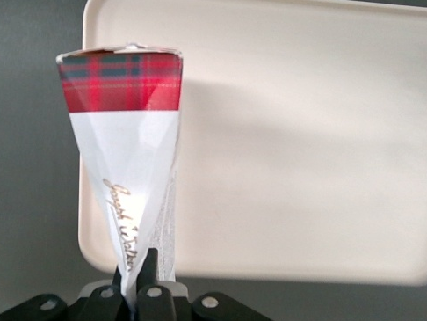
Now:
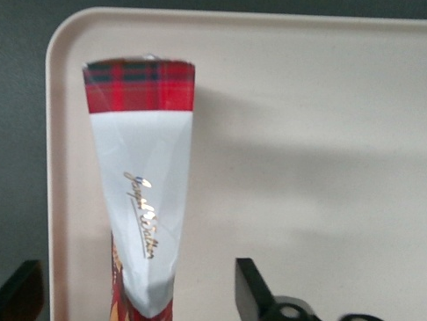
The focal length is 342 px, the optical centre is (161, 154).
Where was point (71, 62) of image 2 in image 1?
[100, 19]
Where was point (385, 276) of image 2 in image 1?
[318, 189]
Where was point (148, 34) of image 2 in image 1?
[158, 1]
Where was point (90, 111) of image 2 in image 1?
moved
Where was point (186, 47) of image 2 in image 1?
[186, 13]
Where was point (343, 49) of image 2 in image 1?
[301, 21]
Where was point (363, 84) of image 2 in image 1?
[313, 48]
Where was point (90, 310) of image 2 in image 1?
hidden
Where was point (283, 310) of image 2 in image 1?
on the gripper
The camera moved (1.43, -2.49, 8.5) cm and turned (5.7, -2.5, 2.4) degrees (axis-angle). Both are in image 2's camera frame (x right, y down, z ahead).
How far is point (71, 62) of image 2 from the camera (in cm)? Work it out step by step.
In image 1: (100, 19)
Lens distortion: small
Corrected for the turn = (100, 19) rotated by (-5.7, 2.5, -2.4) degrees = (112, 60)
Shift in x = 112 - 71 = 41 px
Pixels from centre = 112 - 161 = -49 px
Depth = (focal length × move right - pixels from centre × move ahead) / shift = (342 × 1.43 - (-49) × 8.5) / 41 = (489.06 - (-416.5)) / 41 = 905.56 / 41 = 22.1 cm
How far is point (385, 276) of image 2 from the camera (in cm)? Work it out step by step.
In image 1: (318, 189)
Lens distortion: small
Corrected for the turn = (318, 189) rotated by (-5.7, 2.5, -2.4) degrees = (341, 218)
Shift in y = 218 - 276 = -58 px
Pixels from centre = 218 - 154 = 64 px
Depth = (focal length × move down - pixels from centre × move ahead) / shift = (342 × (-2.49) - 64 × 8.5) / (-58) = (-851.58 - 544) / (-58) = -1395.58 / (-58) = 24.1 cm
